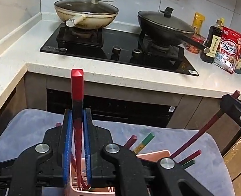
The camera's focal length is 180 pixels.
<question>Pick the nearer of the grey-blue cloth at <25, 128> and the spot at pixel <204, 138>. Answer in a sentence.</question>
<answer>From the camera's viewpoint, the closer of the grey-blue cloth at <25, 128> and the spot at pixel <204, 138> is the grey-blue cloth at <25, 128>.</answer>
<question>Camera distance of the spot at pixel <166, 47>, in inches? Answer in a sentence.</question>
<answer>The estimated depth of the spot at pixel <166, 47> from the camera is 36.3 inches.</answer>
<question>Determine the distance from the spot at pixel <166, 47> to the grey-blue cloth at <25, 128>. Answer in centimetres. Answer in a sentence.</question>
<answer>In the real scene, the spot at pixel <166, 47> and the grey-blue cloth at <25, 128> are separated by 78.7 centimetres, point to point.</answer>
